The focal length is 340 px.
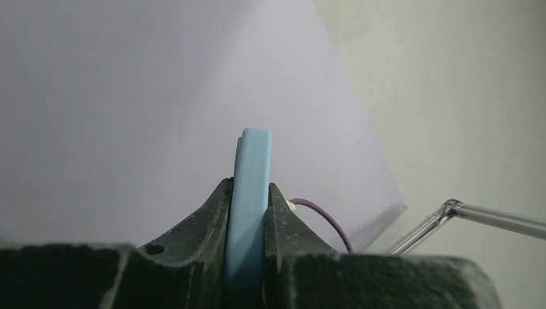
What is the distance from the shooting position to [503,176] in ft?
4.06

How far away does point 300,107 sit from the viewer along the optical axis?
2.825 feet

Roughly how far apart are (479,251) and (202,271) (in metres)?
1.37

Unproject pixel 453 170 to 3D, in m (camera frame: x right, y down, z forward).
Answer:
(0.611, 0.054, 1.159)

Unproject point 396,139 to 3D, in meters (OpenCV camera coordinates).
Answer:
(0.387, -0.046, 1.069)

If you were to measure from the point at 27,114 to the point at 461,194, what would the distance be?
1.28m

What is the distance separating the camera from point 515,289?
1.25 meters

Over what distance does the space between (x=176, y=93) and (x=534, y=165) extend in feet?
4.35

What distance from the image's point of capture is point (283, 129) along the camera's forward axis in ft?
2.78

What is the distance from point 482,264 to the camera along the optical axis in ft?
3.91

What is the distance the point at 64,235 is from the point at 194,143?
0.34 m

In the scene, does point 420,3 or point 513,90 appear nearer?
point 420,3

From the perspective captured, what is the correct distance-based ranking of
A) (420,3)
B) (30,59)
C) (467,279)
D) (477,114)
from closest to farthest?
(467,279)
(30,59)
(420,3)
(477,114)

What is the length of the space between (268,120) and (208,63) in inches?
7.71

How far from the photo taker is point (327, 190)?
0.90 metres

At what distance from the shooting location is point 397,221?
107.6 centimetres

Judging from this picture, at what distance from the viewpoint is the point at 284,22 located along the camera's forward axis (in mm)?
836

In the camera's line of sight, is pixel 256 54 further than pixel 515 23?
No

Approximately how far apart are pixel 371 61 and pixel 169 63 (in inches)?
23.51

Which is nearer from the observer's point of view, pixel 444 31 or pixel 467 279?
pixel 467 279

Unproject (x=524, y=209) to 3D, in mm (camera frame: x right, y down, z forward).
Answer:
(943, 204, 1284)

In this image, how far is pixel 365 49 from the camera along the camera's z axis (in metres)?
1.01

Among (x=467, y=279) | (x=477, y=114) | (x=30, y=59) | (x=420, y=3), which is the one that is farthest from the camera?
(x=477, y=114)
